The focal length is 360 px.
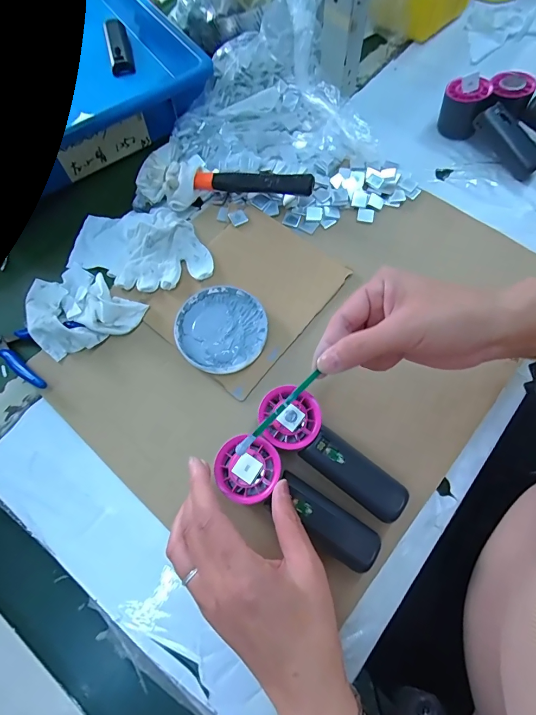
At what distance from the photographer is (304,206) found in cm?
47.0

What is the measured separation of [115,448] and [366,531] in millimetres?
253

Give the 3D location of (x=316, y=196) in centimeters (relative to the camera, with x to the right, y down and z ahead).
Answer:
(6.3, -20.9, 47.0)

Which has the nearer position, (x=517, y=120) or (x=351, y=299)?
(x=351, y=299)

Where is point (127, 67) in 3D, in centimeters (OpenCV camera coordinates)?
(-23.4, -48.3, 60.2)

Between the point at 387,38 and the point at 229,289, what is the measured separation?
1.788 feet

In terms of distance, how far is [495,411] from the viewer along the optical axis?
1.209ft

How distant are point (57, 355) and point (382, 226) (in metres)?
0.424

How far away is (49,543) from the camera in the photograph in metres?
0.344

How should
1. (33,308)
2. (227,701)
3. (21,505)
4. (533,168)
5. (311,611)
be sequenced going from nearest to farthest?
1. (311,611)
2. (227,701)
3. (21,505)
4. (33,308)
5. (533,168)

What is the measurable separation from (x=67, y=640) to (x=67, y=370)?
25.2 cm

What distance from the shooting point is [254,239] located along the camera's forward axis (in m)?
0.452

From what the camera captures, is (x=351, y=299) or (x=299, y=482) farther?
(x=299, y=482)

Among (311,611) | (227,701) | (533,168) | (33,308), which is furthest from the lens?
(533,168)

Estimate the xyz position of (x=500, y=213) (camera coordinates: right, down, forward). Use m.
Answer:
(0.298, -0.185, 0.463)

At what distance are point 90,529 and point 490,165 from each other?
0.650 m

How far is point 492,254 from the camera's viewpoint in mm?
448

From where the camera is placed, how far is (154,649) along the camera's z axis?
1.021 feet

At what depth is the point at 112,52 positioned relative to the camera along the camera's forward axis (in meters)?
0.596

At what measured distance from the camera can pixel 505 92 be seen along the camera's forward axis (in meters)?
0.473

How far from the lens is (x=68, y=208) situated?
1.811 ft

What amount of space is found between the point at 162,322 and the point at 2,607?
306 mm

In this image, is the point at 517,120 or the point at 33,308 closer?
the point at 33,308
